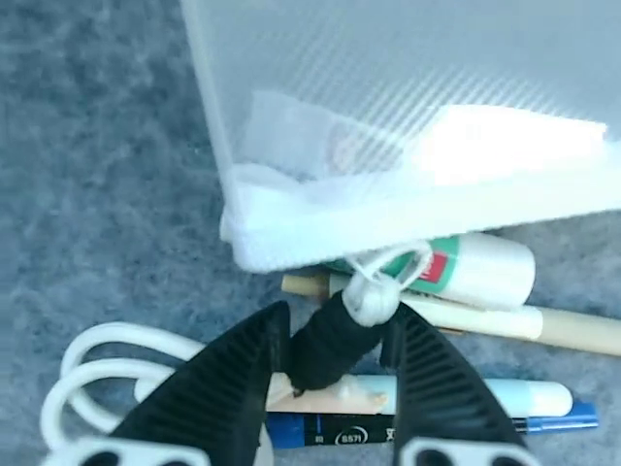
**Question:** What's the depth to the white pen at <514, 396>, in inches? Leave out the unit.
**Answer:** 5.6

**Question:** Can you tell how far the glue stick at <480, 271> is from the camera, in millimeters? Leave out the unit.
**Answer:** 113

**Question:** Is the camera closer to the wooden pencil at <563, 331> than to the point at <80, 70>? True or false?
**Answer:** false

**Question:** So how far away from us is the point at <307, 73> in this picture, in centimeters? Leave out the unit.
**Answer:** 11.0

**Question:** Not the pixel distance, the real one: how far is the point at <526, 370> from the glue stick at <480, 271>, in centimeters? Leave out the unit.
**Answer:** 5.8

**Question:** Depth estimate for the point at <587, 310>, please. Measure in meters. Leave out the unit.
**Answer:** 0.138

